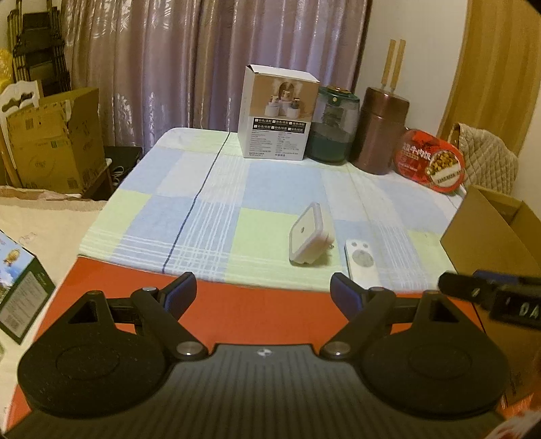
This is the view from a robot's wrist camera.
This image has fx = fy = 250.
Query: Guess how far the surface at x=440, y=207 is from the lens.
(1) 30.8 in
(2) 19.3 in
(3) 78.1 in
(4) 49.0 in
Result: 2
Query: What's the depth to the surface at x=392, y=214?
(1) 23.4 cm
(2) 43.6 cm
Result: 2
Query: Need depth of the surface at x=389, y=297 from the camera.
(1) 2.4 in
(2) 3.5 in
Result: 2
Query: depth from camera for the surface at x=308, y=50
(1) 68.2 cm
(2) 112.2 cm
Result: 2
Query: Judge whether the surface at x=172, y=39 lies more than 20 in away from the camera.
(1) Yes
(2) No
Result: 1
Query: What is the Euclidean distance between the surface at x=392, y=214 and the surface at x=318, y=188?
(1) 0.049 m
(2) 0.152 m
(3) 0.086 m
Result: 2
